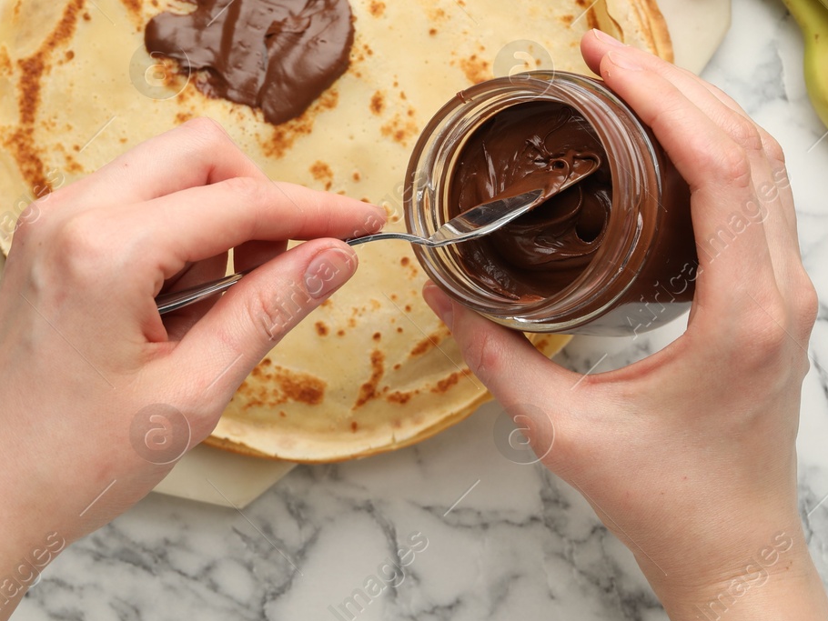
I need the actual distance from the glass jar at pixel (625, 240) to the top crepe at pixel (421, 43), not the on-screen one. 15.8 centimetres
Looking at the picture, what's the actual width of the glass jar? 7.2 centimetres
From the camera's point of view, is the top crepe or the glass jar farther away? the top crepe
